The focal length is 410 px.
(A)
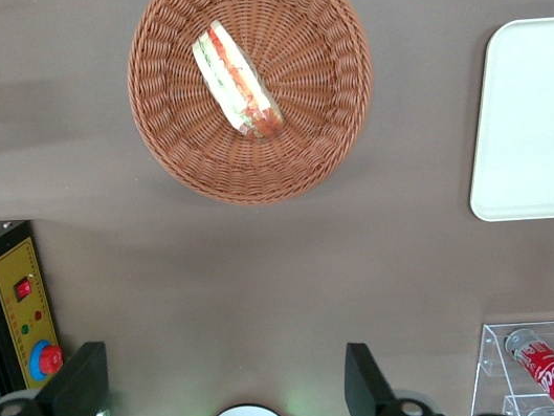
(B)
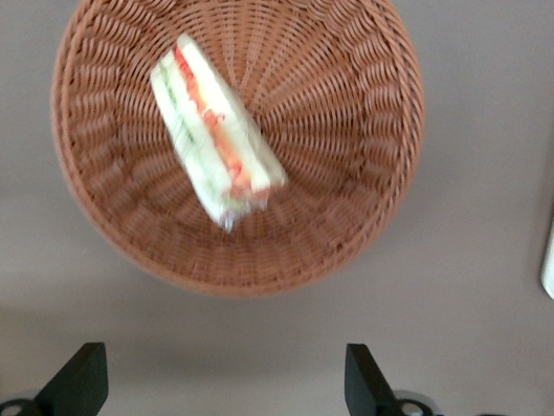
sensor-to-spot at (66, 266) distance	415 mm
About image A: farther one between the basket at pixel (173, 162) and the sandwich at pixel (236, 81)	The basket
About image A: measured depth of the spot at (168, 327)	651 mm
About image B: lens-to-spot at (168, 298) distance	433 mm
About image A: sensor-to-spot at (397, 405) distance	106 mm
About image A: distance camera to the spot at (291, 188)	531 mm
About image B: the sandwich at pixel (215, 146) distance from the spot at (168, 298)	221 mm
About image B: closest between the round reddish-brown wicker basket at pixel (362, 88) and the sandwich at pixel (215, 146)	The sandwich
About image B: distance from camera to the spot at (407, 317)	451 mm
